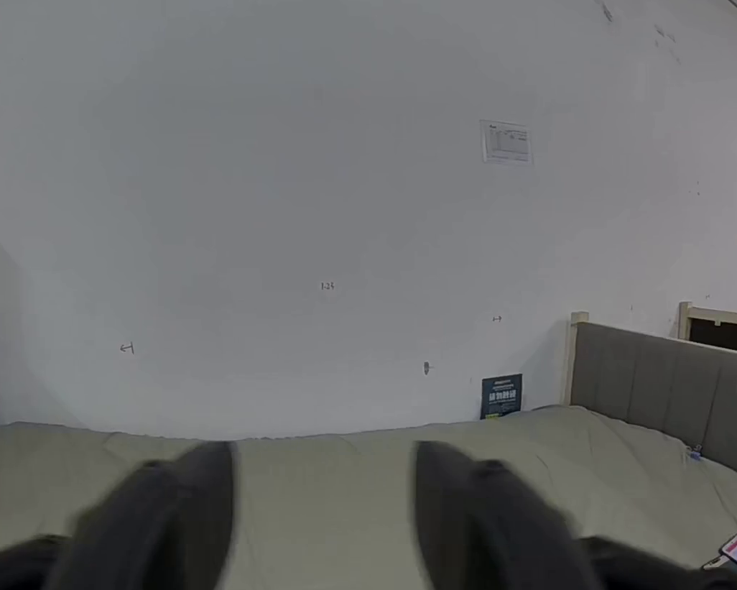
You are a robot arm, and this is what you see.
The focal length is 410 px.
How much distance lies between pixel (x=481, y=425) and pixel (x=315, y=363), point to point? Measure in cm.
Roughly 59.2 cm in a straight line.
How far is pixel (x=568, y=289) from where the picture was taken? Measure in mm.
1495 mm.
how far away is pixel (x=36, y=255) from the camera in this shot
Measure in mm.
It's about 1026 mm away.
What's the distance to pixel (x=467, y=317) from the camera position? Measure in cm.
That's 139.7 cm.
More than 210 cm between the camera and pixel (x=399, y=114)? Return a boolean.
False
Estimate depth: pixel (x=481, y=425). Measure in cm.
Roughly 130.6 cm from the viewpoint.
